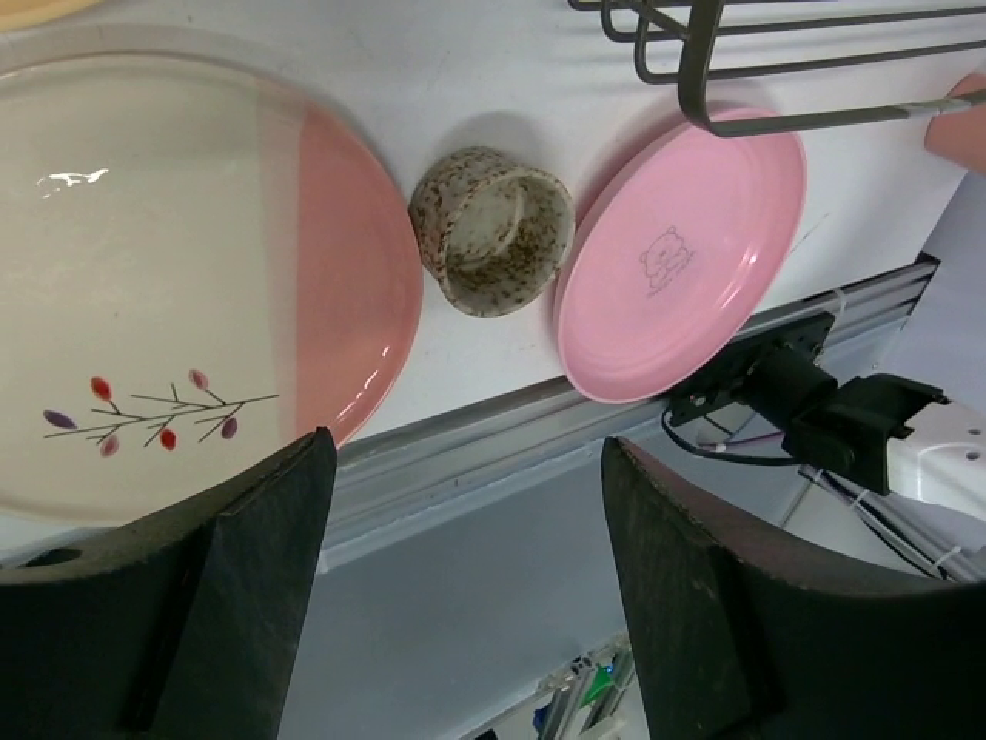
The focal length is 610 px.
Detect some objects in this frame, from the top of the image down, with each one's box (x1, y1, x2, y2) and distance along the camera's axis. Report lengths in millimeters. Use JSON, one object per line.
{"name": "pink oval plate", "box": [0, 54, 422, 524], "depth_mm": 239}
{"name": "pink oval plate", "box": [555, 125, 806, 402], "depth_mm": 393}
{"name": "speckled ceramic cup", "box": [410, 148, 575, 318], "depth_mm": 303}

